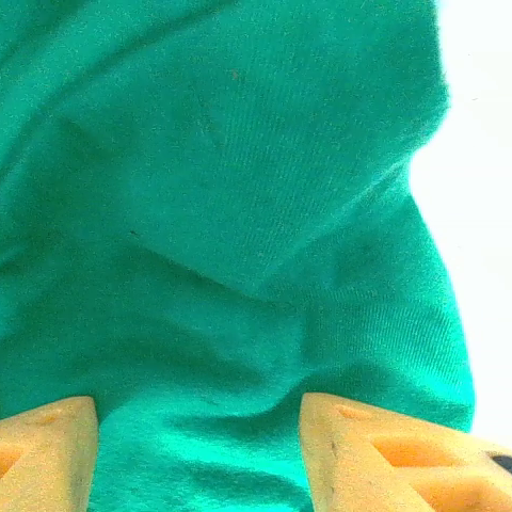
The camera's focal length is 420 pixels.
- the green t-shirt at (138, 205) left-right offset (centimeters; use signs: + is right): -1.3
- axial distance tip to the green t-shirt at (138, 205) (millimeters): 15
